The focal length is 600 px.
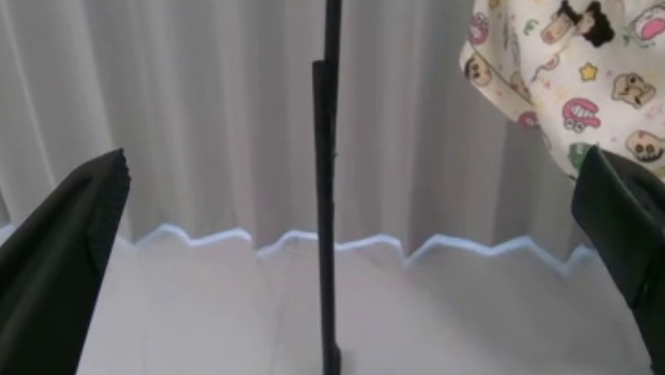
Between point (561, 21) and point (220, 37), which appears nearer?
point (561, 21)

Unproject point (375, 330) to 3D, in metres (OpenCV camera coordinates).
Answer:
(0.101, 0.341, 1.416)

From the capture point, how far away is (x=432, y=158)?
62.55 inches

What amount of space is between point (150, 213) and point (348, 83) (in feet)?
2.26

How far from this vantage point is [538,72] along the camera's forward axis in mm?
841

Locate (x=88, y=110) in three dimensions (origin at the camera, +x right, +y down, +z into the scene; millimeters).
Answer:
(-646, -203, 1530)

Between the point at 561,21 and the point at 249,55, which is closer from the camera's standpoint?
the point at 561,21

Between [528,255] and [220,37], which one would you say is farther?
[528,255]

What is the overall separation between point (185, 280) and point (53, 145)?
1.664 feet

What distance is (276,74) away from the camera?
58.91 inches

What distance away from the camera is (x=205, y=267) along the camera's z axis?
159.7 cm

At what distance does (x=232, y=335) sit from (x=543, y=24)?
0.96 m

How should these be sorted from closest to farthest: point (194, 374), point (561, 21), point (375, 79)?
1. point (561, 21)
2. point (194, 374)
3. point (375, 79)

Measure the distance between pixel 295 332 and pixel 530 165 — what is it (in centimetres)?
75.2

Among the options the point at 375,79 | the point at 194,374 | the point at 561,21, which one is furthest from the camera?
the point at 375,79

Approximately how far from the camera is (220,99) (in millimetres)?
1535

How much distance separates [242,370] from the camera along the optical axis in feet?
4.28

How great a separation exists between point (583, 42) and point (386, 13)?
26.46 inches

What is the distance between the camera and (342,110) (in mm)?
1535

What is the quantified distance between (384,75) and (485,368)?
28.81 inches

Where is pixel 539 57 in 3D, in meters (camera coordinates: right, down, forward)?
(0.289, -0.181, 0.837)

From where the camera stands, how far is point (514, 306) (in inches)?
58.79

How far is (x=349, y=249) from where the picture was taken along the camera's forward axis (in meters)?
1.67
